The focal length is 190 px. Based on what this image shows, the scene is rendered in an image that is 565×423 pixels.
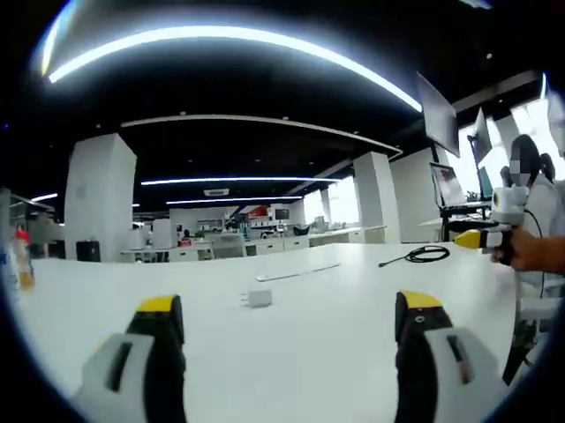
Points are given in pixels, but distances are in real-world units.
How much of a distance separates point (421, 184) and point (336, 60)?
4.192 meters

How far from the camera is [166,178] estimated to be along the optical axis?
433.4cm

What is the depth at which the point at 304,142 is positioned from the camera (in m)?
3.947

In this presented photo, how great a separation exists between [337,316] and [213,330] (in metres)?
0.199

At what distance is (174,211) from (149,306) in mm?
6398

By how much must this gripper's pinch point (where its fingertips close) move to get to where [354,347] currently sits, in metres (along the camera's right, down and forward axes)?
(0.083, 0.111, 0.039)

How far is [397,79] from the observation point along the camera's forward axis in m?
1.852

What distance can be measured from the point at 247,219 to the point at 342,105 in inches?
176.89

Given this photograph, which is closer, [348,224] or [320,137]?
[320,137]

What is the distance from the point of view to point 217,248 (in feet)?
6.859

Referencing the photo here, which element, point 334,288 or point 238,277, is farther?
point 238,277

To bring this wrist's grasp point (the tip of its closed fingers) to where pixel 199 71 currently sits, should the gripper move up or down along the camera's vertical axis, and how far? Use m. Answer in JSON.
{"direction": "up", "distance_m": 1.784}

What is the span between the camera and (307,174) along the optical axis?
19.028ft

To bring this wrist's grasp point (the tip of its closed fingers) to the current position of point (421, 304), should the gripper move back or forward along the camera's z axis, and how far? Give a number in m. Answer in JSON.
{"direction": "back", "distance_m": 0.052}

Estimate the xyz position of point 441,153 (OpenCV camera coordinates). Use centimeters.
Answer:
(400.4, -146.2, 336.3)

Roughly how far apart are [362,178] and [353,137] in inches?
54.91

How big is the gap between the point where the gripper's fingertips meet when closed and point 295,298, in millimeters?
278

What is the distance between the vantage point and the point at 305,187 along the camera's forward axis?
617.3 centimetres

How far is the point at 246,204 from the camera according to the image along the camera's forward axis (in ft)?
19.915

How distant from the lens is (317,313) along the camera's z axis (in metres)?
0.280

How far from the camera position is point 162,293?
15.27 inches

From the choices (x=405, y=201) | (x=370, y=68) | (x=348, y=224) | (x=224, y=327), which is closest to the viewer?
(x=224, y=327)

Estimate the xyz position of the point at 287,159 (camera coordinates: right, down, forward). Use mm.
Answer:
(26, -1327, 4676)

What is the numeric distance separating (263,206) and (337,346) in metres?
6.191

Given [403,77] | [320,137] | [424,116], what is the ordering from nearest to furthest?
[424,116] → [403,77] → [320,137]

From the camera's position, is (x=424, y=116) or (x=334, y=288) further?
(x=424, y=116)

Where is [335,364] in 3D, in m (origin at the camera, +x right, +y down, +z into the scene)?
(0.051, 0.162, 0.140)
